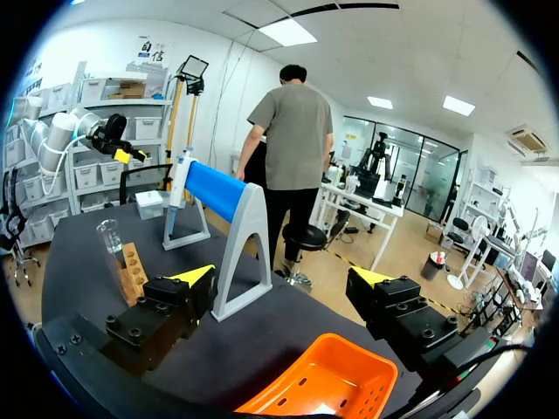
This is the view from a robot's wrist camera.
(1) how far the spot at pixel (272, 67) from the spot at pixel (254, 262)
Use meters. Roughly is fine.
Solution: 3.49 meters
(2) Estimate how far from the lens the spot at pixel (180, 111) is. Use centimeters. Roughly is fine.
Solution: 194 centimeters
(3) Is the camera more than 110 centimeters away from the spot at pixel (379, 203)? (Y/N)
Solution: Y
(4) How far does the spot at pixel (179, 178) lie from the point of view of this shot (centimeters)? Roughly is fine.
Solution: 37 centimeters
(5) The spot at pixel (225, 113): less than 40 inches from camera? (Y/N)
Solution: N
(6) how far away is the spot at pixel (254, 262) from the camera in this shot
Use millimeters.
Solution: 508 millimeters
